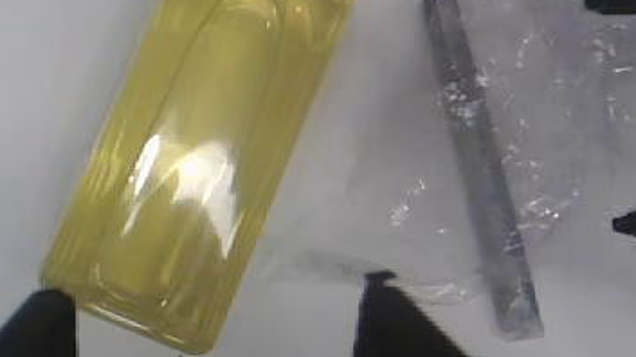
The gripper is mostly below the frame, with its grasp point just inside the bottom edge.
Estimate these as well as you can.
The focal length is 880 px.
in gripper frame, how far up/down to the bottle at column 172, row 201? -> down: 4.7 cm
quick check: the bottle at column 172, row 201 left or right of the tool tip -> left
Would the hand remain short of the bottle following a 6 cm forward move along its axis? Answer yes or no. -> yes
